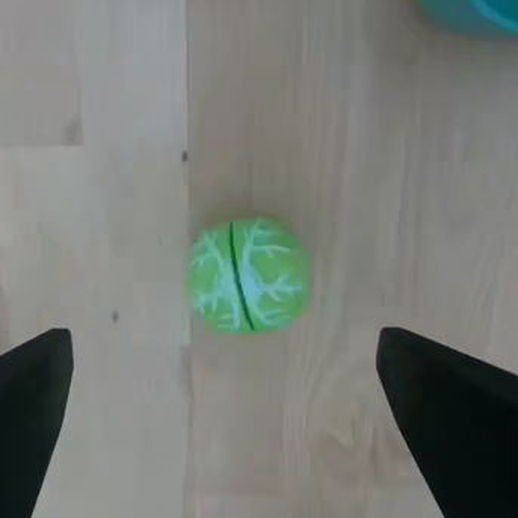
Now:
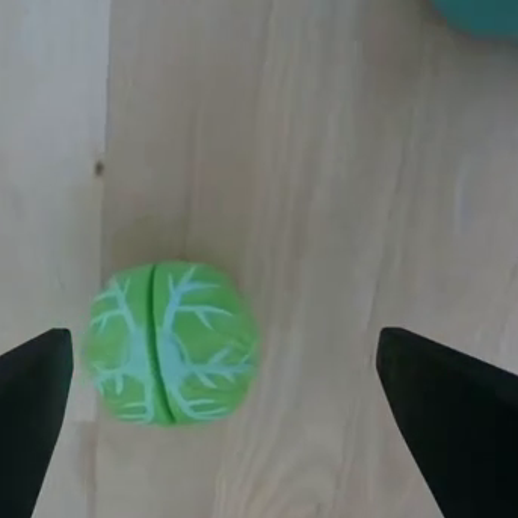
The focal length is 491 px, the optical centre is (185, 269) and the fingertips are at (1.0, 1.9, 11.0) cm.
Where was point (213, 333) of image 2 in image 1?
[277, 263]
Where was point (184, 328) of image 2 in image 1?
[257, 261]
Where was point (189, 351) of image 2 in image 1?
[262, 276]
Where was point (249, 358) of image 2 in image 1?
[304, 280]
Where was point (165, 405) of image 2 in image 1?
[247, 316]
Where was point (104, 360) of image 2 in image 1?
[203, 287]
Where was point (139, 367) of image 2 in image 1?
[228, 290]
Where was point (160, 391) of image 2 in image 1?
[243, 307]
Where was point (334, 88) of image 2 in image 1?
[352, 80]
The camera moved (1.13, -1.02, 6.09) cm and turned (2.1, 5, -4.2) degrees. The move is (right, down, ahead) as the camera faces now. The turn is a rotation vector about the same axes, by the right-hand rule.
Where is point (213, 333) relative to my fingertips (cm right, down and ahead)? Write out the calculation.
Match in image 1: (277, 263)
Lens distortion: small
Corrected for the turn = (277, 263) rotated by (-2.1, -5, 4.2) degrees = (233, 286)
Shift in y = 286 - 333 = -47 px
Pixels from centre = 286 - 269 = 17 px
Depth = (focal length × move down - pixels from centre × move ahead) / shift = (491 × (-1.02) - 17 × 6.09) / (-47) = (-500.82 - 103.53) / (-47) = -604.35 / (-47) = 12.9 cm
Right of the camera = (x - centre x) × depth / focal length = (213 - 185) × 12.9 / 491 = 0.7 cm
Down from the camera = (y - centre y) × depth / focal length = (333 - 269) × 12.9 / 491 = 1.7 cm
Offset = (right, down, depth) - fingertips = (0.7, 1.7, 12.9) - (1.0, 1.9, 11.0) = (-0.3, -0.2, 1.9) cm
Is that point where the fingertips would close? no
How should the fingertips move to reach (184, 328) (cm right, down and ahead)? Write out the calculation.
Match in image 1: (257, 261)
Lens distortion: small
Corrected for the turn = (257, 261) rotated by (-2.1, -5, 4.2) degrees = (213, 283)
Shift in y = 283 - 328 = -45 px
Pixels from centre = 283 - 269 = 14 px
Depth = (focal length × move down - pixels from centre × move ahead) / shift = (491 × (-1.02) - 14 × 6.09) / (-45) = (-500.82 - 85.26) / (-45) = -586.08 / (-45) = 13.0 cm
Right of the camera = (x - centre x) × depth / focal length = (184 - 185) × 13.0 / 491 = 0.0 cm
Down from the camera = (y - centre y) × depth / focal length = (328 - 269) × 13.0 / 491 = 1.6 cm
Offset = (right, down, depth) - fingertips = (0.0, 1.6, 13.0) - (1.0, 1.9, 11.0) = (-1.0, -0.3, 2.0) cm
Is that point where the fingertips would close? no
